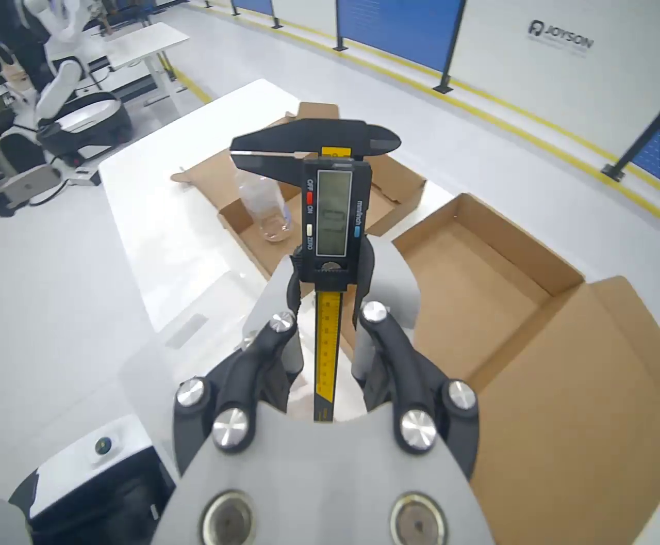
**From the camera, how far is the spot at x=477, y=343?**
35.1 cm

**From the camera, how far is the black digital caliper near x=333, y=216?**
11.0 cm

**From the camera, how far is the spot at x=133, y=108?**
249.5 cm

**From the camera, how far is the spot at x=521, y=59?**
155.4 cm

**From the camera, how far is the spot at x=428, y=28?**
191.3 cm

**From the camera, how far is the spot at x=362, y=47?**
260.2 cm

